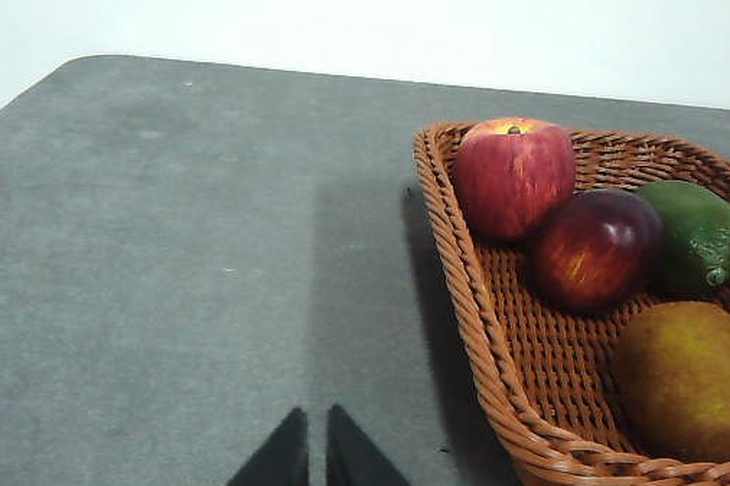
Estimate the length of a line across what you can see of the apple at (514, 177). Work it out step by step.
Actual size ≈ 7.1 cm
Opposite edges: (514, 118), (514, 240)
Size in pixels = 240 - 118 = 122 px
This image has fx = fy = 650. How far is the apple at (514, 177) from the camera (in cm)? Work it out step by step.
Depth = focal length × actual size / size in pixels = 650 × 7.1 / 122 = 37.8 cm
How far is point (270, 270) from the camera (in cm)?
37.7
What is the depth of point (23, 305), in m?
0.33
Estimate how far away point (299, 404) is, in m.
0.29
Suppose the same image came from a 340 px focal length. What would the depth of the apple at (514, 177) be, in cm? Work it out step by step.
Depth = focal length × actual size / size in pixels = 340 × 7.1 / 122 = 19.8 cm
